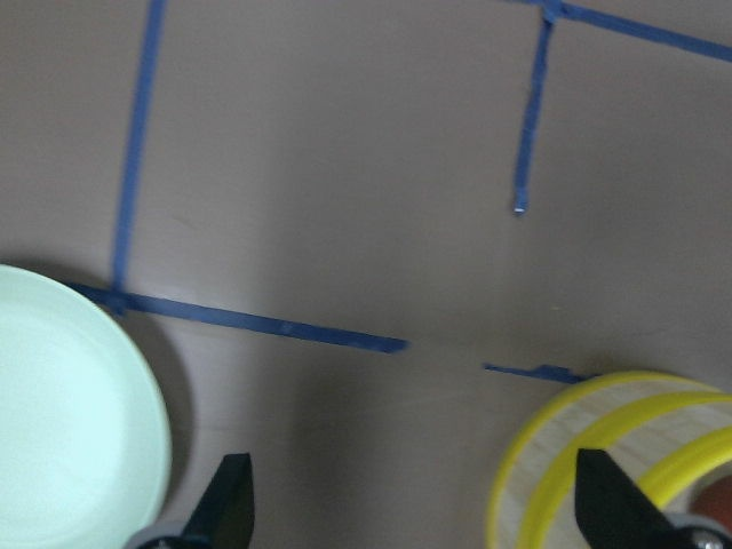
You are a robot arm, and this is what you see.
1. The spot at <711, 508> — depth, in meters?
0.290
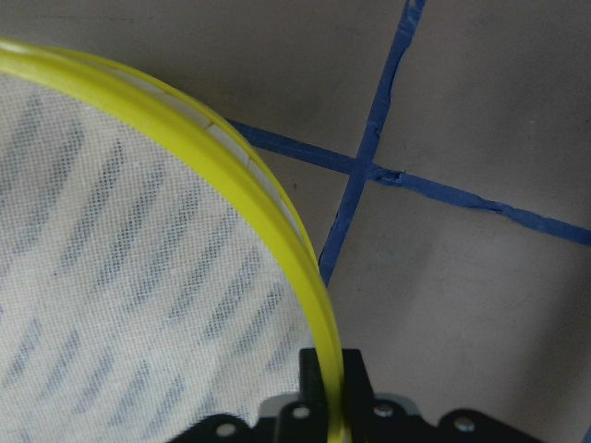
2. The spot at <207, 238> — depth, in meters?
0.159
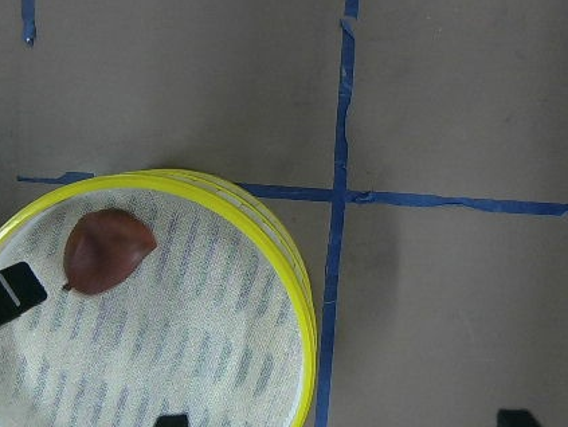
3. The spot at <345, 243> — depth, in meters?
0.485
